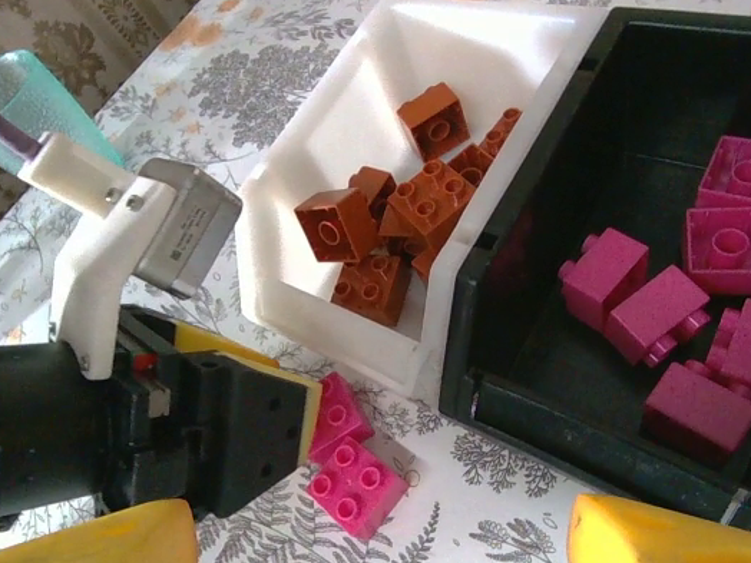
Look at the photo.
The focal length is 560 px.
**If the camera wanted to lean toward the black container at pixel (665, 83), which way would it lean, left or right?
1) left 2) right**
2

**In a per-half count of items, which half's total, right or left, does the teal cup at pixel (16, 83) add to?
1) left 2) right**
1

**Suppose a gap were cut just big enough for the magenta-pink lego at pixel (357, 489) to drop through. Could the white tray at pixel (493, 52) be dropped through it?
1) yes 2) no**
2

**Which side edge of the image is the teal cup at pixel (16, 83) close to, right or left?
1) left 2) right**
1

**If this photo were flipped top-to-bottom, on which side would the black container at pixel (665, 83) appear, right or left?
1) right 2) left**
1

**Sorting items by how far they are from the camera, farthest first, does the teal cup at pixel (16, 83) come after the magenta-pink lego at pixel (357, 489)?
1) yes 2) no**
2

